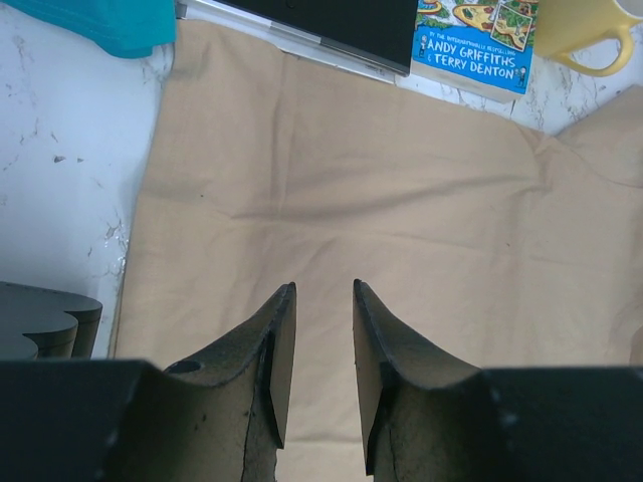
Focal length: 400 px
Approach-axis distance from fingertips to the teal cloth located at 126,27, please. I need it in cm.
Approximately 21.4 cm.
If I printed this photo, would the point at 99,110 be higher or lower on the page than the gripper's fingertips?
Higher.
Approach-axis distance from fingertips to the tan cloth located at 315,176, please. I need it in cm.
Approximately 19.7 cm.
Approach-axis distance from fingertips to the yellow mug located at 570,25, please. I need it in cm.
Approximately 31.8 cm.
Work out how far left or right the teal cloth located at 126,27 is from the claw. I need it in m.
Left: 0.141 m.
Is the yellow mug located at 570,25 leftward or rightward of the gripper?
Right.
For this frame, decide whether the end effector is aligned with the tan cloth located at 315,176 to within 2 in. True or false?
False.
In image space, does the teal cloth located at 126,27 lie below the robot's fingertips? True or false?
False.
